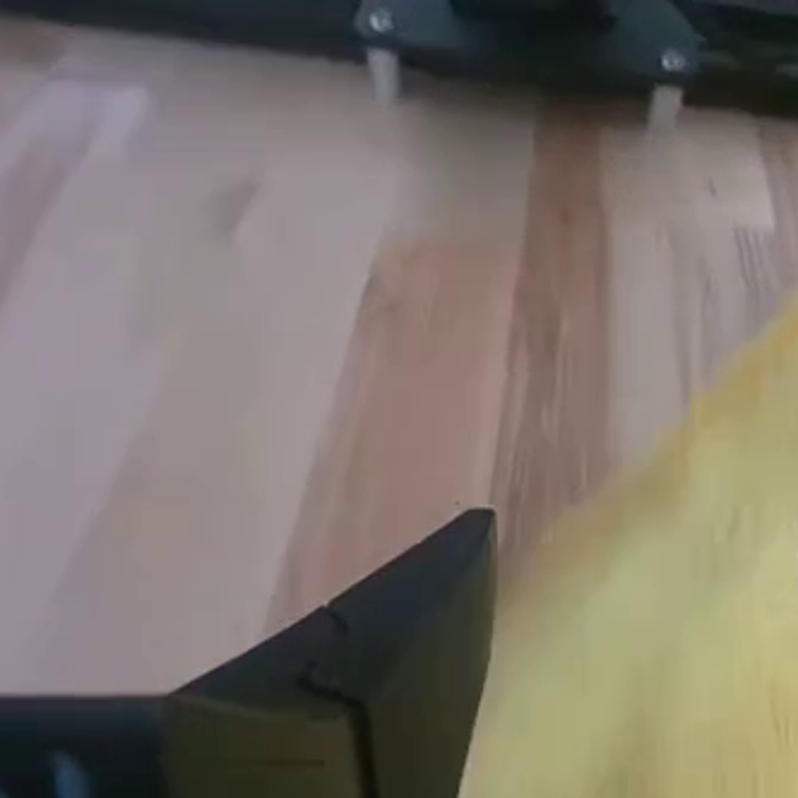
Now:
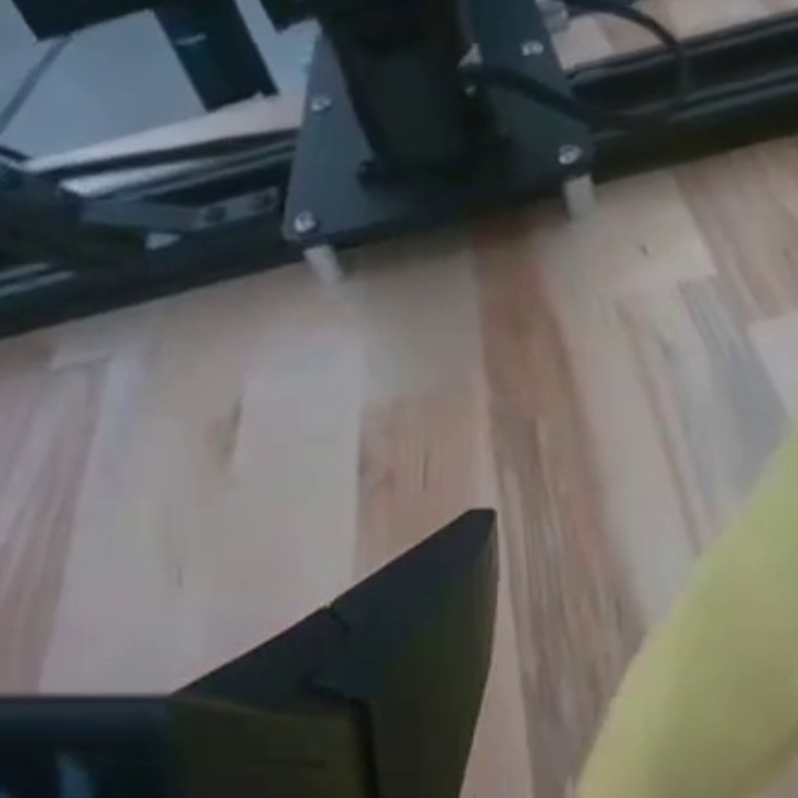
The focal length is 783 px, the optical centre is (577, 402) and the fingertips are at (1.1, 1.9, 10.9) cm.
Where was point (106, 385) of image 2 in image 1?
[106, 111]
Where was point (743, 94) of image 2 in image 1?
out of view
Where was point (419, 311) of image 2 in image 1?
[467, 162]
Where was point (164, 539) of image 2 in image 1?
[136, 289]
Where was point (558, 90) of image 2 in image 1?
out of view
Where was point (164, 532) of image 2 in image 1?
[138, 281]
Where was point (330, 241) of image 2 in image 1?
[400, 52]
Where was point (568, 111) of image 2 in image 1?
[687, 15]
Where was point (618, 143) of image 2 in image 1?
[718, 71]
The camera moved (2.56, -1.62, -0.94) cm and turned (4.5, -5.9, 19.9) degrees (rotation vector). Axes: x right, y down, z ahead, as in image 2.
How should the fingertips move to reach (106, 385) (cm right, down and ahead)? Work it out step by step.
Match in image 1: (106, 111)
Lens distortion: small
Corrected for the turn = (106, 111) rotated by (-4.5, 5.9, -19.9) degrees = (161, 342)
Shift in x = 161 − 106 = 55 px
Pixels from centre = 161 − 577 = -416 px
Depth = (focal length × move right − pixels from centre × move ahead) / shift = (783 × 2.56 − (-416) × (-0.94)) / 55 = (2004.48 − 391.04) / 55 = 1613.44 / 55 = 29.3 cm
Right of the camera ≈ -17.8 cm
Down from the camera ≈ -0.7 cm
From the fingertips = (right, down, depth) − fingertips = (-17.8, -0.7, 29.3) − (1.1, 1.9, 10.9) = (-18.9, -2.6, 18.4) cm
Between the fingers? no
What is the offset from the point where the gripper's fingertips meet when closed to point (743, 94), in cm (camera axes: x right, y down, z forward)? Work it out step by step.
Match in image 1: out of view, so can't triangulate
Depth ≈ 32.6 cm
Right of the camera = (x − centre x) × depth / focal length = (743 − 577) × 32.6 / 783 = 6.9 cm
Down from the camera = (y − centre y) × depth / focal length = (94 − 402) × 32.6 / 783 = -12.8 cm
From the fingertips = (right, down, depth) − fingertips = (6.9, -12.8, 32.6) − (1.1, 1.9, 10.9) = (5.8, -14.7, 21.7) cm
Between the fingers? no
